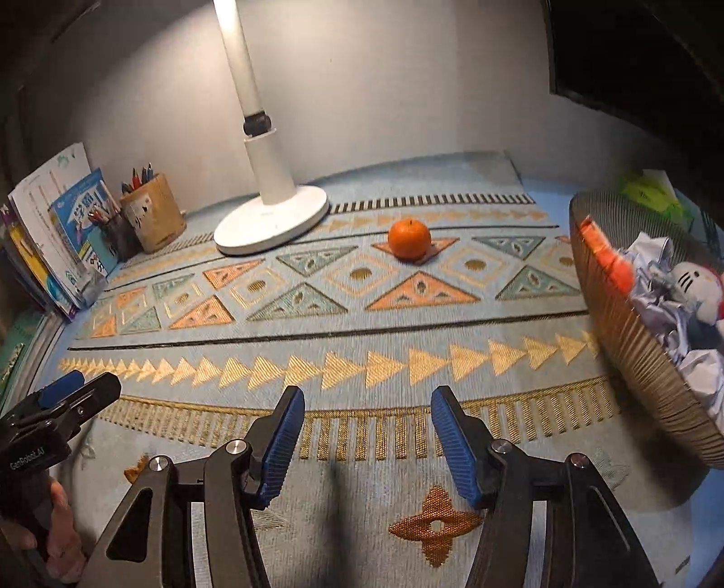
Input: From where the camera sits, does point (559, 297) lie nearer than point (347, 508)? Write 1 for yes and 0 for no.
Output: 0
Input: From the camera, how far is point (330, 151) (millimeters)?
Output: 361 millimetres
Input: Quick one: depth of point (192, 517) (millimeters)?
Output: 114 millimetres
Input: how far away is point (481, 368) from the camera in this shot
[millimeters]
Output: 162 millimetres
